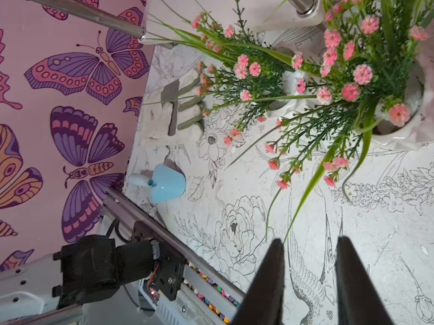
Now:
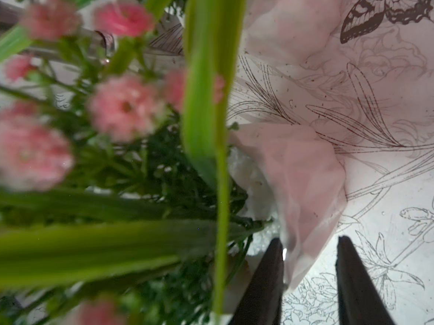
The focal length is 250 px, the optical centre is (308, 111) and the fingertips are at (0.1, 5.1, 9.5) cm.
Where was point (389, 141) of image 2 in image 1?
out of view
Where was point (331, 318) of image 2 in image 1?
[420, 198]
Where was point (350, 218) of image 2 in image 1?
out of view
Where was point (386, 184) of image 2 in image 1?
out of view
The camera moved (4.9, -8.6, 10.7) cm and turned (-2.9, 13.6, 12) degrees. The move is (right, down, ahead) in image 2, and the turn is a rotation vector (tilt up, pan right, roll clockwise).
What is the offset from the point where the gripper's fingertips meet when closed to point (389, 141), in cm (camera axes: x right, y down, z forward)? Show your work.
Match in image 1: out of view, so can't triangulate
Depth by eye ~ 16.5 cm
Right of the camera = (x - centre x) * depth / focal length = (389 - 308) * 16.5 / 250 = 5.3 cm
Down from the camera = (y - centre y) * depth / focal length = (141 - 111) * 16.5 / 250 = 2.0 cm
From the fingertips = (right, down, depth) - fingertips = (5.3, 2.0, 16.5) - (0.1, 5.1, 9.5) = (5.2, -3.1, 7.0) cm
Between the fingers? no
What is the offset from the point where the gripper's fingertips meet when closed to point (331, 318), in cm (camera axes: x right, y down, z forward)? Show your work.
Match in image 1: (420, 198)
Lens distortion: small
Corrected for the turn = (420, 198) rotated by (2.9, -13.6, -12) degrees = (366, 161)
Shift in y = 161 - 318 = -157 px
Pixels from centre = 161 - 111 = 50 px
Depth = (focal length * move down - pixels from centre * move ahead) / shift = (250 * (-8.6) - 50 * 10.7) / (-157) = (-2150 - 535) / (-157) = -2685 / (-157) = 17.1 cm
Right of the camera ~ 1.6 cm
Down from the camera ~ 13.3 cm
From the fingertips = (right, down, depth) - fingertips = (1.6, 13.3, 17.1) - (0.1, 5.1, 9.5) = (1.5, 8.2, 7.6) cm
Between the fingers? no
